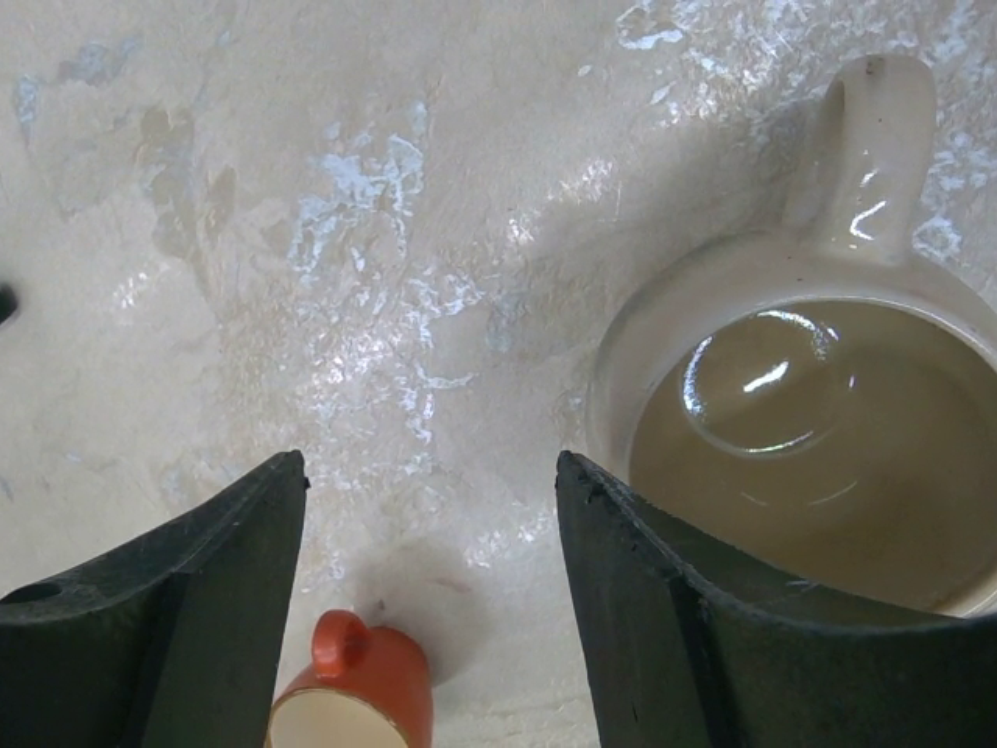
> Which way, right or left, must a person slide the orange cup at pixel (359, 702) in this image to put it in line with the gripper? Format: JSON
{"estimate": "right"}
> Is 0.14 metres of forward travel too little to carry the fingertips to the point where they line up with the beige glazed ceramic mug at pixel (817, 416)? Format: JSON
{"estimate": false}
> To open up space between the gripper and the beige glazed ceramic mug at pixel (817, 416), which way should the gripper move sideways? Format: JSON
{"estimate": "left"}
> To drag the orange cup at pixel (359, 702) across to the beige glazed ceramic mug at pixel (817, 416), does it go up or down in the image? Format: JSON
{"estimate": "up"}
